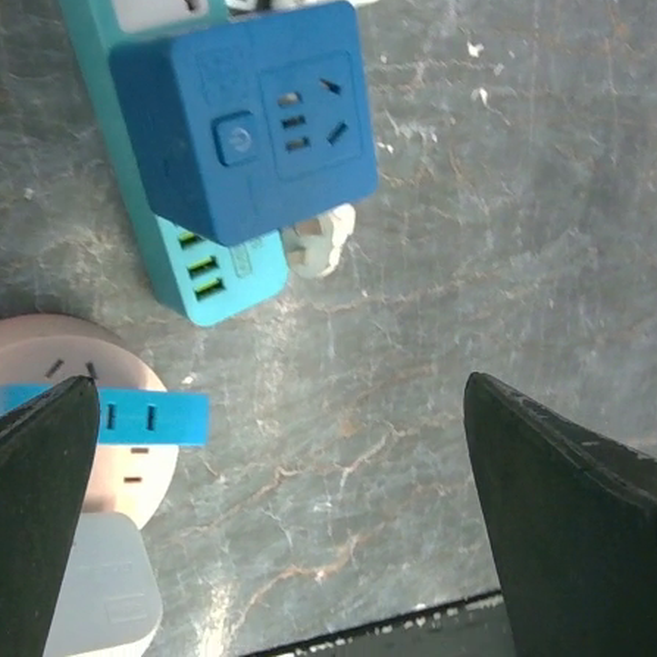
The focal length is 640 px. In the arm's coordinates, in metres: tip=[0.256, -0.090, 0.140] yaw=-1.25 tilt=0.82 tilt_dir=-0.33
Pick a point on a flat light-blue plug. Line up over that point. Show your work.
Flat light-blue plug: at (133, 418)
Spot straight below the gripper: (101, 283)
Gap right in the image ~ -0.019 m (measured parallel to the ground, though from here the point appears right of the landing spot)
Gap up in the image ~ -0.022 m
Image right, in the arm's axes = (cos(yaw), sin(yaw)) = (cos(-1.25), sin(-1.25)) = (0.315, -0.949)
Image up, in the arm's axes = (-sin(yaw), cos(yaw)) = (0.949, 0.315)
Move = gap right * image right + gap up * image up = -0.019 * (0.315, -0.949) + (-0.022) * (0.949, 0.315) = (-0.027, 0.011) m
Target = tip + move = (0.256, -0.090) + (-0.027, 0.011) = (0.229, -0.079) m
Length of the move = sqrt((-0.027)**2 + 0.011**2) = 0.029 m
Lined up to begin with (within 0.02 m)? 0.029 >= 0.02, so no
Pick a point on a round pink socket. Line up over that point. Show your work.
Round pink socket: at (12, 353)
Spot straight below the gripper: (101, 283)
Gap right in the image ~ -0.040 m
Gap up in the image ~ -0.014 m
Image right, in the arm's axes = (cos(yaw), sin(yaw)) = (cos(-1.25), sin(-1.25)) = (0.315, -0.949)
Image up, in the arm's axes = (-sin(yaw), cos(yaw)) = (0.949, 0.315)
Move = gap right * image right + gap up * image up = -0.040 * (0.315, -0.949) + (-0.014) * (0.949, 0.315) = (-0.026, 0.034) m
Target = tip + move = (0.256, -0.090) + (-0.026, 0.034) = (0.230, -0.056) m
Length of the move = sqrt((-0.026)**2 + 0.034**2) = 0.043 m
Lined up to begin with (within 0.02 m)? 0.043 >= 0.02, so no
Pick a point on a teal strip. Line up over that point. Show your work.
Teal strip: at (219, 279)
Spot straight below the gripper: (101, 283)
Gap right in the image ~ 0.039 m
Gap up in the image ~ 0.002 m
Image right, in the arm's axes = (cos(yaw), sin(yaw)) = (cos(-1.25), sin(-1.25)) = (0.315, -0.949)
Image up, in the arm's axes = (-sin(yaw), cos(yaw)) = (0.949, 0.315)
Move = gap right * image right + gap up * image up = 0.039 * (0.315, -0.949) + 0.002 * (0.949, 0.315) = (0.014, -0.036) m
Target = tip + move = (0.256, -0.090) + (0.014, -0.036) = (0.270, -0.126) m
Length of the move = sqrt(0.014**2 + (-0.036)**2) = 0.039 m
Lined up to begin with (within 0.02 m)? 0.039 >= 0.02, so no
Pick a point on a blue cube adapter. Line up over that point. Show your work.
Blue cube adapter: at (256, 116)
Spot straight below the gripper: (101, 283)
Gap right in the image ~ 0.018 m
Gap up in the image ~ 0.061 m
Image right, in the arm's axes = (cos(yaw), sin(yaw)) = (cos(-1.25), sin(-1.25)) = (0.315, -0.949)
Image up, in the arm's axes = (-sin(yaw), cos(yaw)) = (0.949, 0.315)
Move = gap right * image right + gap up * image up = 0.018 * (0.315, -0.949) + 0.061 * (0.949, 0.315) = (0.064, 0.002) m
Target = tip + move = (0.256, -0.090) + (0.064, 0.002) = (0.320, -0.088) m
Length of the move = sqrt(0.064**2 + 0.002**2) = 0.064 m
Lined up to begin with (within 0.02 m)? 0.064 >= 0.02, so no
